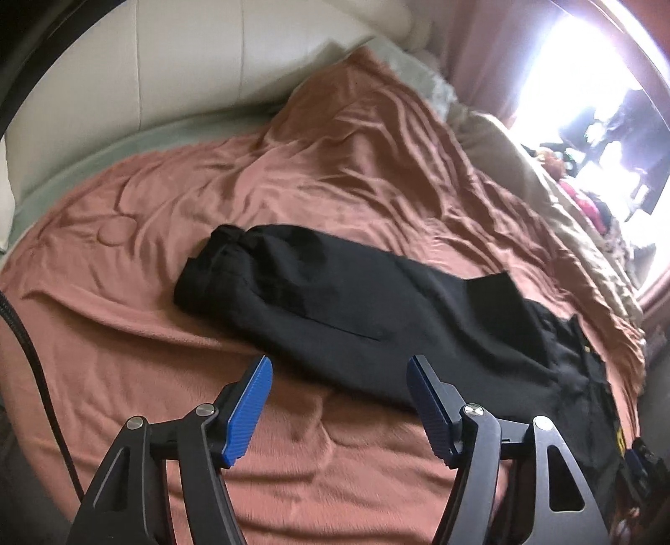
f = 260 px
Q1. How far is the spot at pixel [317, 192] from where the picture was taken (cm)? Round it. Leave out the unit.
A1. 36

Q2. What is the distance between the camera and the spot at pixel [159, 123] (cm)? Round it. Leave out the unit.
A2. 32

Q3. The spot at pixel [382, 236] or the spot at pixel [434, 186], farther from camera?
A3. spot at pixel [434, 186]

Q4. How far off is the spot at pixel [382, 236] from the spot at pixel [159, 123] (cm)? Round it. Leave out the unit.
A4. 46

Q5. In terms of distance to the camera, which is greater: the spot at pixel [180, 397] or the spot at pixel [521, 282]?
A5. spot at pixel [521, 282]

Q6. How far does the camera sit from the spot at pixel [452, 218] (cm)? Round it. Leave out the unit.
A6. 46

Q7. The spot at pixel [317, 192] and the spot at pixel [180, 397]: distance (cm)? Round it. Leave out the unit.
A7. 31

